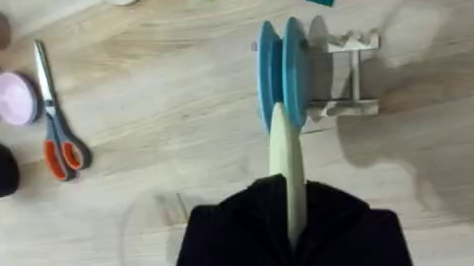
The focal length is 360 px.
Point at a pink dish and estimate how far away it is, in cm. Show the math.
Location: (15, 98)
Endpoints: (9, 72), (25, 124)
Size in the image = sqrt((25 - 9)^2 + (124 - 72)^2) = 54 px
Physical size: about 8.0 cm
Depth = focal length * physical size / size in the image = 360 * 8.0 / 54 = 53.3 cm
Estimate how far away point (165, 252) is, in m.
0.54
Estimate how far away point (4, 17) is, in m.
0.54
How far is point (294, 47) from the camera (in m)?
0.33
